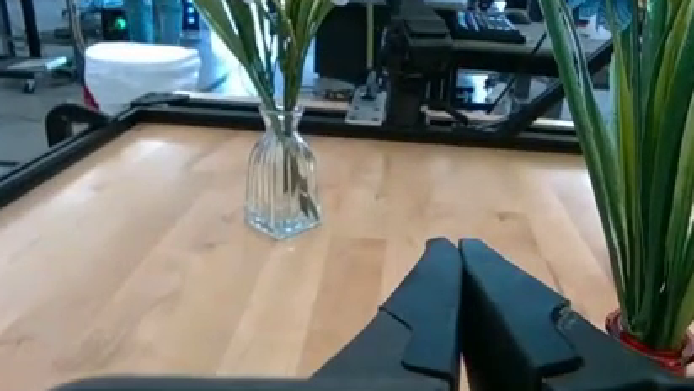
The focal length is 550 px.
distance camera to pixel column 182, row 272 (centimeters) = 43.9
camera depth of pixel column 430, row 322 (centimeters) = 7.1
closer one (pixel column 644, row 83, pixel column 455, row 214) = pixel column 644, row 83
closer: pixel column 248, row 280 or pixel column 155, row 203 = pixel column 248, row 280
